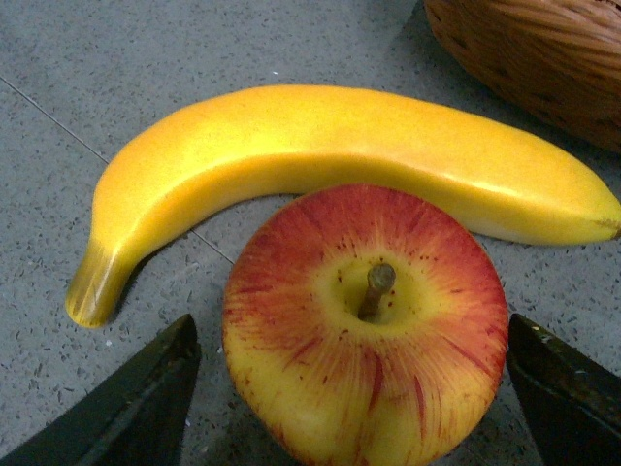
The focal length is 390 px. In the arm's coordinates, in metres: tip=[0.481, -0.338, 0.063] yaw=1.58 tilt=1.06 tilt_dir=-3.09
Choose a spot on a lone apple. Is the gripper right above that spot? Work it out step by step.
Lone apple: pixel (364, 320)
Spot straight below the gripper: (344, 320)
Gap right in the picture ≈ 0.004 m
Gap up in the picture ≈ -0.006 m
Picture right, in the arm's axes = (cos(yaw), sin(yaw)) = (cos(1.58), sin(1.58)) = (-0.009, 1.000)
Picture up, in the arm's axes = (-sin(yaw), cos(yaw)) = (-1.000, -0.009)
Move = gap right · picture right + gap up · picture up = 0.004 · (-0.009, 1.000) + (-0.006) · (-1.000, -0.009) = (0.006, 0.004) m
Goal = tip + move = (0.481, -0.338) + (0.006, 0.004) = (0.487, -0.334) m
Distance to move = √(0.006² + 0.004²) = 0.007 m
Lined up (within 0.02 m)? 0.007 < 0.02, so yes
